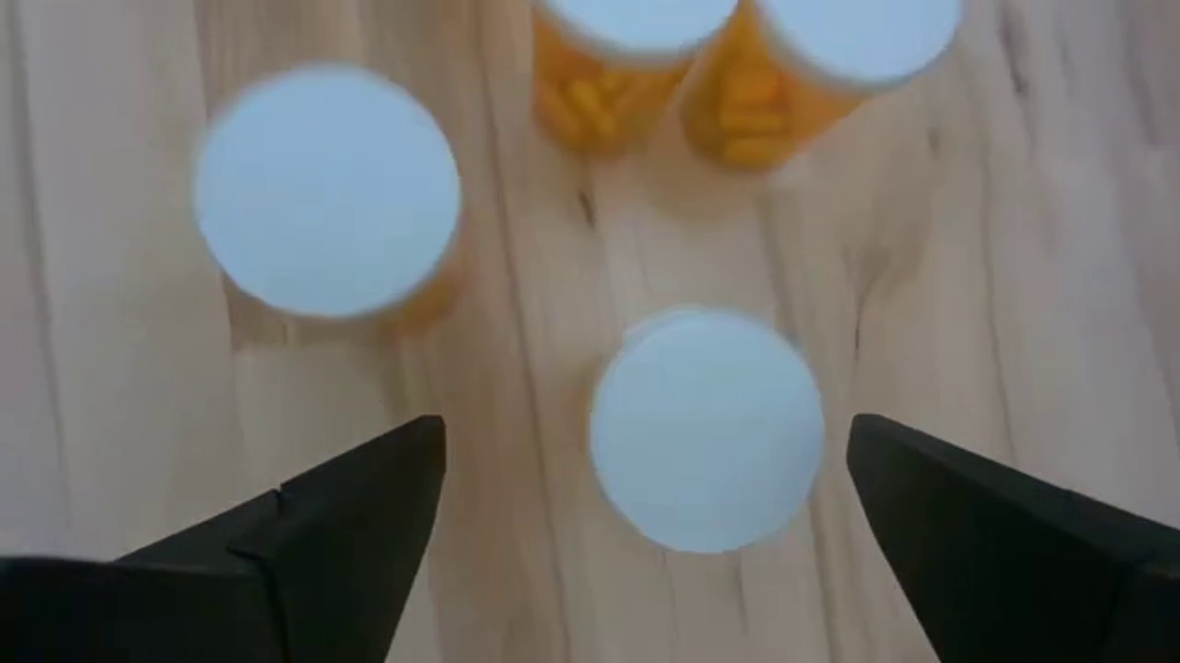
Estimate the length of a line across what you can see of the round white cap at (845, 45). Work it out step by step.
True span ≈ 3.7 cm
Endpoints: (773, 45), (948, 45)
Apparent span = 948 - 773 = 175 px
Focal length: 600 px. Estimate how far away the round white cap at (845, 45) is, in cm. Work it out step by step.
Depth = focal length × true span / apparent span = 600 × 3.7 / 175 = 12.7 cm
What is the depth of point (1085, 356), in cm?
19.7
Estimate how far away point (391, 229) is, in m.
0.103
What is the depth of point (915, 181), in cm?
19.3
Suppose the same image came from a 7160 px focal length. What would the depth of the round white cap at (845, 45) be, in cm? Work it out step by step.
Depth = focal length × true span / apparent span = 7160 × 3.7 / 175 = 151.4 cm
